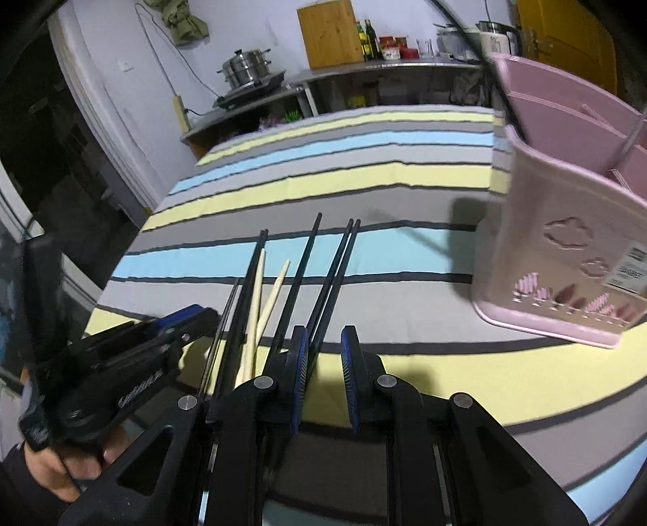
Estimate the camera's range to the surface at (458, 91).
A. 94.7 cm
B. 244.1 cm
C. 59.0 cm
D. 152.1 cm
A
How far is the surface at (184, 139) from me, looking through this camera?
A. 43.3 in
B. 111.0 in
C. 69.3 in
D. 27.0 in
A
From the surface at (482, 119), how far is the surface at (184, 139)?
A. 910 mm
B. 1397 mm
B
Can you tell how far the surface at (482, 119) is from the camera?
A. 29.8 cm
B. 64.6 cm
A
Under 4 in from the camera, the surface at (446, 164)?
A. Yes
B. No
B
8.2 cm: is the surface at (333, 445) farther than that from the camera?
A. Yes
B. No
A
